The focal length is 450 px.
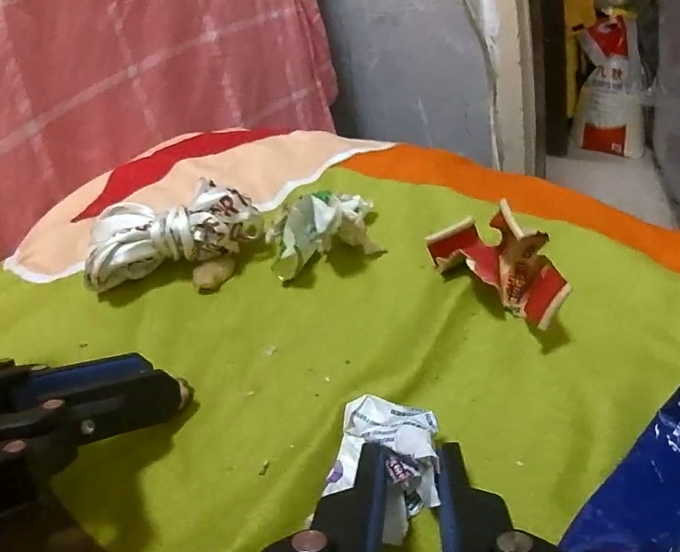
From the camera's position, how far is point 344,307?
18.2 centimetres

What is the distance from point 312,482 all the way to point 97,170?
1.005ft

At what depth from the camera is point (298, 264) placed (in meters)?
0.196

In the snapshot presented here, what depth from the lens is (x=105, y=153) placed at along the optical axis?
318 mm

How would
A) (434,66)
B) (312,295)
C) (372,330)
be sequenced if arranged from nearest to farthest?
(372,330) < (312,295) < (434,66)

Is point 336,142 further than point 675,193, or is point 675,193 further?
point 675,193

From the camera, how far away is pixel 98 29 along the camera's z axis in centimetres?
28.4

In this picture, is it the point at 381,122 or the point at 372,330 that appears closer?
the point at 372,330

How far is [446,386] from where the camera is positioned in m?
0.143

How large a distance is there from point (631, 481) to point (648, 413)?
0.030m

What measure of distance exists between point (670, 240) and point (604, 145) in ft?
4.327

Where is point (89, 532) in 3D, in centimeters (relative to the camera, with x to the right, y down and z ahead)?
(-8.8, 8.0, 11.3)

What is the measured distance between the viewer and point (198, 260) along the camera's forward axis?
0.714 ft

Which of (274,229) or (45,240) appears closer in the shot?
(274,229)

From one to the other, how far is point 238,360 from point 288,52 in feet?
1.421

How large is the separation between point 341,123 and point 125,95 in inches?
15.96

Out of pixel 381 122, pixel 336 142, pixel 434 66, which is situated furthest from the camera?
pixel 381 122

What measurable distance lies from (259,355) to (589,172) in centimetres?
131.0

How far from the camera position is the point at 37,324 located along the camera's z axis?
7.53 inches

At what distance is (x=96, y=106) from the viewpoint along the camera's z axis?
0.301 m

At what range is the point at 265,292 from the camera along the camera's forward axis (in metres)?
0.199

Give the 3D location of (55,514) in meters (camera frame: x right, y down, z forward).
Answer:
(-0.103, 0.076, 0.115)

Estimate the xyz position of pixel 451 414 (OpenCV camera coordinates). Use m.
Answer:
(0.035, 0.044, 0.134)
